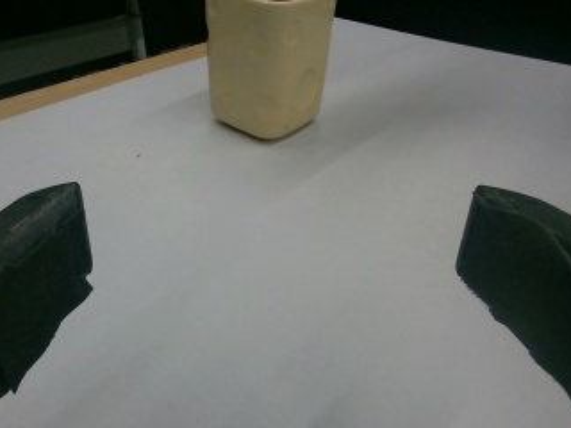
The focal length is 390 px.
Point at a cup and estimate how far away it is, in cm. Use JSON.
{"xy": [270, 61], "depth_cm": 28.6}
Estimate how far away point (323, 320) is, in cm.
19.9
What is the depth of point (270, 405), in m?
0.165
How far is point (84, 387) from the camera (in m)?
0.170
